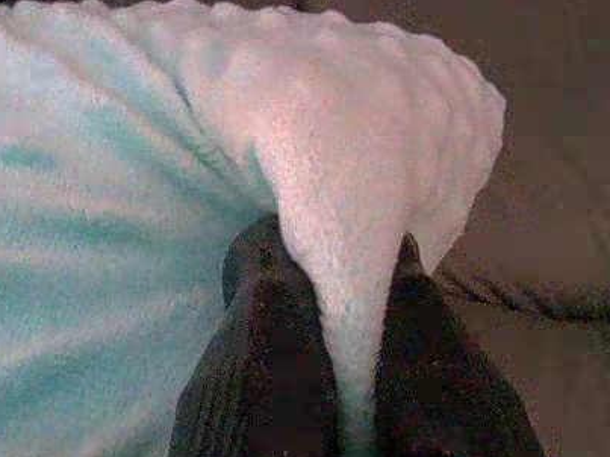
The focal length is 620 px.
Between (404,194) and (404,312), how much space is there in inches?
0.84

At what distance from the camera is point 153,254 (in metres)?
0.102

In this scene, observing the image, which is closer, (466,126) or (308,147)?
(308,147)

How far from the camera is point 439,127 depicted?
0.120 m

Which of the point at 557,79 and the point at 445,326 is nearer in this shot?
the point at 445,326

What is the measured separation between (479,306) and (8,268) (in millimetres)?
266

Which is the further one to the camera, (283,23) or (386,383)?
(283,23)

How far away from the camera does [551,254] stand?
0.320 meters

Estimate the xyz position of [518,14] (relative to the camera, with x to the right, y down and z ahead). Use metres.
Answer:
(0.142, -0.143, 0.406)

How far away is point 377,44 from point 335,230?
71 millimetres

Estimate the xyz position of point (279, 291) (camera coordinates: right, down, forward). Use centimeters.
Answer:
(-0.3, 0.7, 7.0)

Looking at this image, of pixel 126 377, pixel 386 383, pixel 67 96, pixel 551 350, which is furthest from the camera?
pixel 551 350

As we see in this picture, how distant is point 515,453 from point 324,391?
0.76 inches

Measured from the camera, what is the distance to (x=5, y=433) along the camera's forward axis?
7.9 centimetres

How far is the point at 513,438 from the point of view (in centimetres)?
6.2

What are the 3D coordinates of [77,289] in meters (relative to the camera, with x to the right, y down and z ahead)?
(-0.036, 0.010, 0.094)

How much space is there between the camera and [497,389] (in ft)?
0.215

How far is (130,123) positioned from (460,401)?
0.245ft

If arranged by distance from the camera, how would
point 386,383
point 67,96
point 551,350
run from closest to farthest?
point 386,383
point 67,96
point 551,350

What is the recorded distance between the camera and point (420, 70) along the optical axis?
134 mm

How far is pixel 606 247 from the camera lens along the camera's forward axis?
1.051ft

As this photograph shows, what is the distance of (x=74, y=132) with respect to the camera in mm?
108

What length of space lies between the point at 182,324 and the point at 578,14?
0.398 metres
